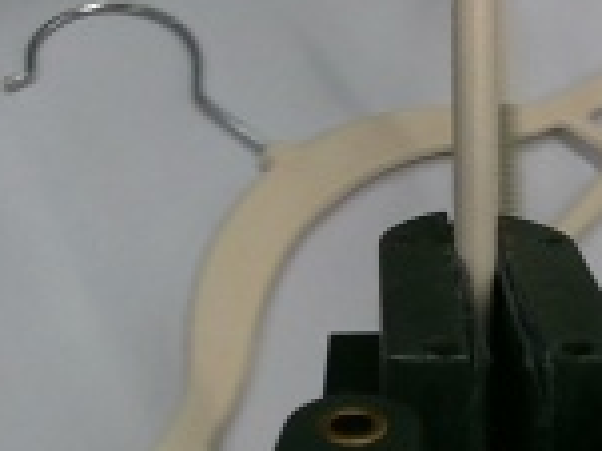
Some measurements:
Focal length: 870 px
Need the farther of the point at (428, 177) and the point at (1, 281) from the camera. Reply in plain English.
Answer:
The point at (428, 177) is further away.
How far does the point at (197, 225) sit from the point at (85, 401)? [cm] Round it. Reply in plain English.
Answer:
5 cm
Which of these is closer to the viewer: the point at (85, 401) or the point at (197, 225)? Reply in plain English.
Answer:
That's the point at (85, 401).
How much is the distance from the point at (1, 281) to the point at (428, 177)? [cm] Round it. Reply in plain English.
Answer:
approx 11 cm
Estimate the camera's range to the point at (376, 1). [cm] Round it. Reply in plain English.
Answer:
Somewhere near 28 cm.
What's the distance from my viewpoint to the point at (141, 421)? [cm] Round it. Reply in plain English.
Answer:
The camera is 18 cm from the point at (141, 421).
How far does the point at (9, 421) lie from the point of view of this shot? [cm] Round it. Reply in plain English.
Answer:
Somewhere near 18 cm.
